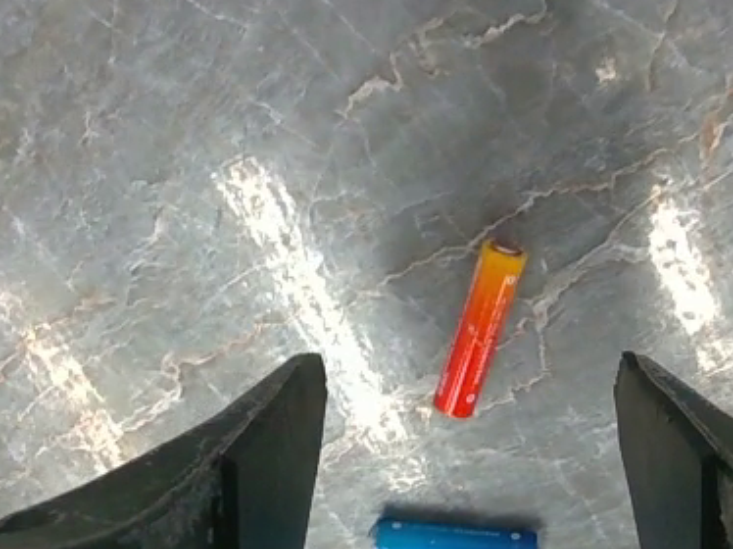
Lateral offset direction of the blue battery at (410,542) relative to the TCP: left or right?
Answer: left
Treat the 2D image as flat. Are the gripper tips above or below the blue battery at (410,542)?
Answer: above
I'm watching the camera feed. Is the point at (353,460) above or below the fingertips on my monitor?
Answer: below
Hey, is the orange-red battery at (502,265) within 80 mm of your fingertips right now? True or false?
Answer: true
